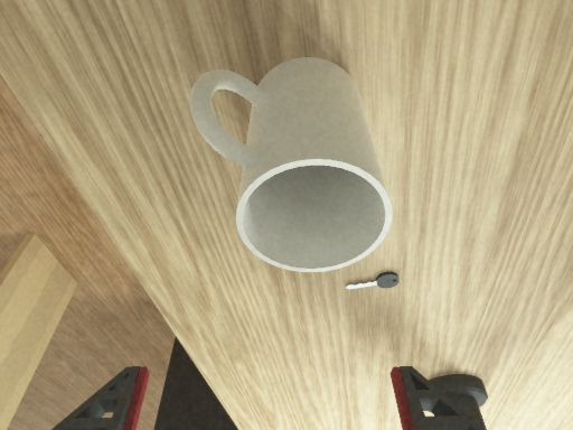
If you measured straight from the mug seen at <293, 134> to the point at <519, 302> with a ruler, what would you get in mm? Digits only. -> 362
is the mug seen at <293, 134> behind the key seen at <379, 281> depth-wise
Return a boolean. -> false
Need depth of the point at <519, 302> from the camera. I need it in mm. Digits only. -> 411
